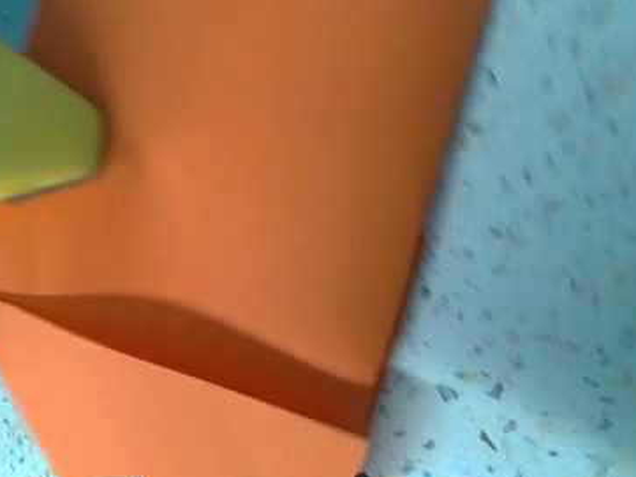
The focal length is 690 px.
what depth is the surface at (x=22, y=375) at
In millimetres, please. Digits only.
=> 148
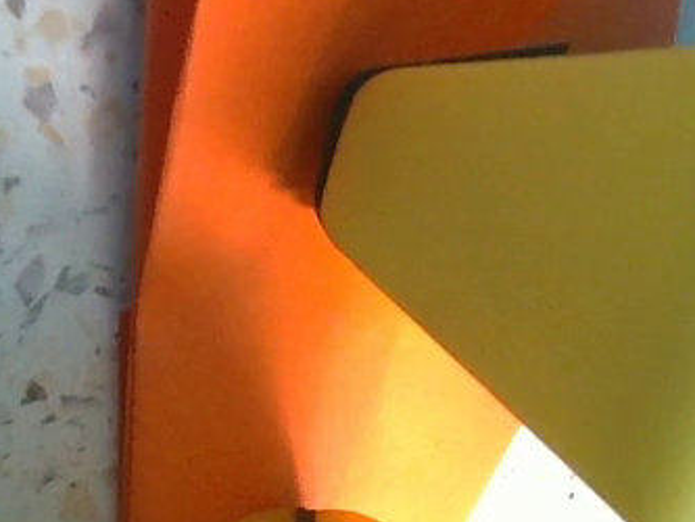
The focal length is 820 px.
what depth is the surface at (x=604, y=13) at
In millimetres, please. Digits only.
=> 108
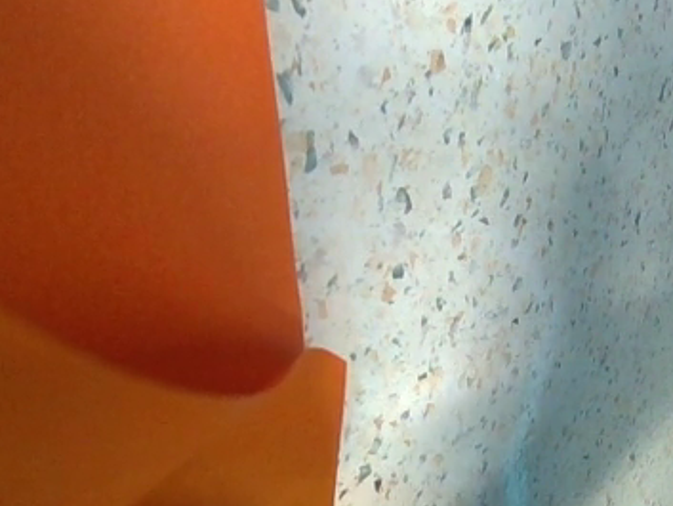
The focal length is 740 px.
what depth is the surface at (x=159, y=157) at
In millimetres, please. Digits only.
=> 71
